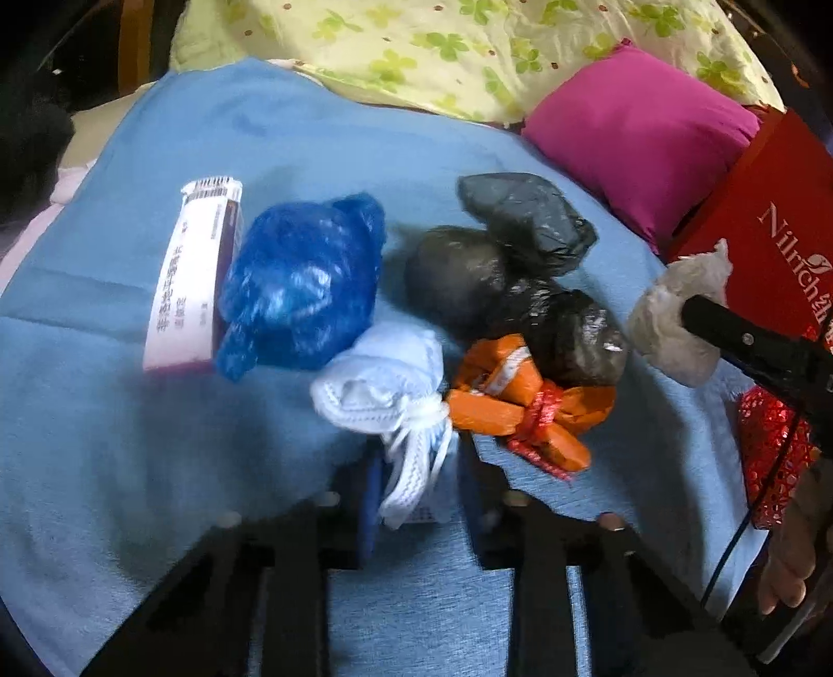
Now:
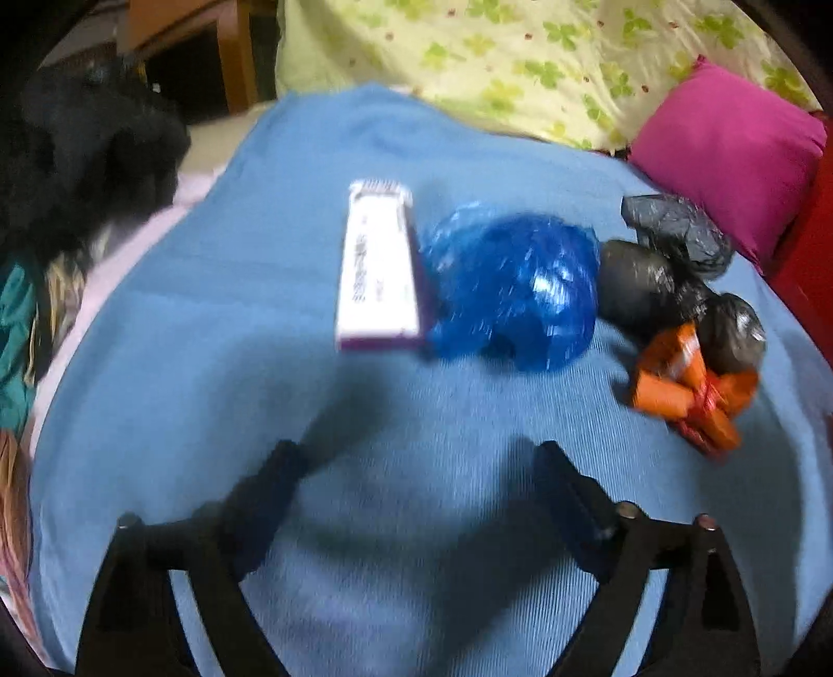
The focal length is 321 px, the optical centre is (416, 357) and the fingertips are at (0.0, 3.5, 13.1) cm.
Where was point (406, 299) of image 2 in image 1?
[204, 317]
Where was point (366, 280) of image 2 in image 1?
[171, 301]
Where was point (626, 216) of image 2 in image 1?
[462, 199]
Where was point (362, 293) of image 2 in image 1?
[166, 315]
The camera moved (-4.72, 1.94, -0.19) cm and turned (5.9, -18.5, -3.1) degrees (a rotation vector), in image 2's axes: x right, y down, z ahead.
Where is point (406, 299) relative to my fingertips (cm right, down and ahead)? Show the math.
Match in image 1: (204, 317)
Lens distortion: too large to triangulate
Depth ≈ 14.3 cm
Right of the camera = (x - centre x) × depth / focal length = (406 - 416) × 14.3 / 321 = -0.4 cm
Down from the camera = (y - centre y) × depth / focal length = (299 - 357) × 14.3 / 321 = -2.6 cm
Offset = (right, down, depth) - fingertips = (-0.4, -2.6, 14.3) - (0.0, 3.5, 13.1) = (-0.4, -6.1, 1.2) cm
Is that point where the fingertips would close? no
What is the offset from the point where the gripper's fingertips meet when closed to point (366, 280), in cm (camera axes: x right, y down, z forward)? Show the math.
Match in image 1: (171, 301)
Lens distortion: too large to triangulate
Depth ≈ 15.1 cm
Right of the camera = (x - centre x) × depth / focal length = (366 - 416) × 15.1 / 321 = -2.4 cm
Down from the camera = (y - centre y) × depth / focal length = (280 - 357) × 15.1 / 321 = -3.6 cm
Offset = (right, down, depth) - fingertips = (-2.4, -3.6, 15.1) - (0.0, 3.5, 13.1) = (-2.4, -7.1, 2.0) cm
Is that point where the fingertips would close? no
